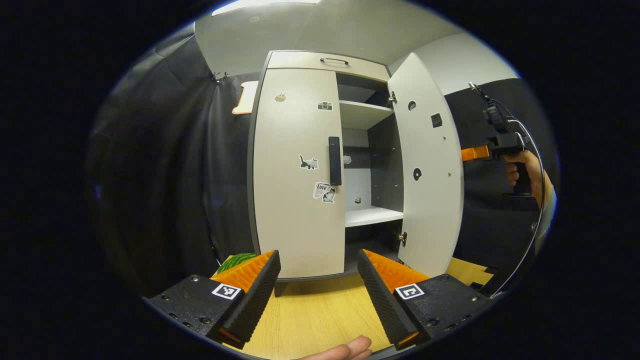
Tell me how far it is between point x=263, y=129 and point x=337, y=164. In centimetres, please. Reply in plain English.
It comes to 23.2 centimetres.
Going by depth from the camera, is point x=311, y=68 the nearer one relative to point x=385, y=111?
Yep.
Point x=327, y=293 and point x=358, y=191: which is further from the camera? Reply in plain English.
The more distant is point x=358, y=191.
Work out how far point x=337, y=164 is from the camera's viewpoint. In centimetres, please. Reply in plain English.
It's about 40.1 centimetres away.
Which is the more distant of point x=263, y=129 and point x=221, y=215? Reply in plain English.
Point x=221, y=215 is deeper.
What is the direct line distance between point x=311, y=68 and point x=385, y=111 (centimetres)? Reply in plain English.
About 33.2 centimetres, straight-line.
